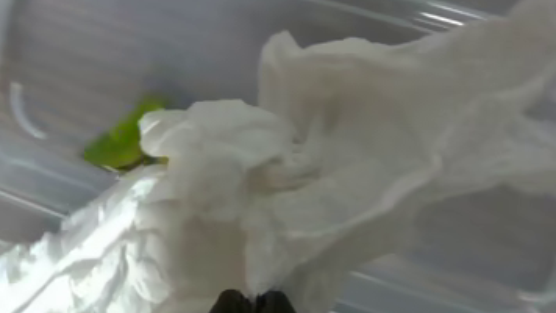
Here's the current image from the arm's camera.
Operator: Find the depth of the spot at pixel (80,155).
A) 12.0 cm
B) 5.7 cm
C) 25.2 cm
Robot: C
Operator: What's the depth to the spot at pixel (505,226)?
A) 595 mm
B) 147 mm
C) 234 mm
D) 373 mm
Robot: C
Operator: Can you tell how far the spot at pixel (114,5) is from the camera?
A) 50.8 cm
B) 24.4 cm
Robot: B
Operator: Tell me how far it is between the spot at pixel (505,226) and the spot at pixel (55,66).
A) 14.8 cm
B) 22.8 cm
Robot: B
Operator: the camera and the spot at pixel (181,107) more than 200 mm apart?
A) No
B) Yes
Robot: B
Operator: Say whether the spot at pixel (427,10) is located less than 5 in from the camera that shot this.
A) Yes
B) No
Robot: B
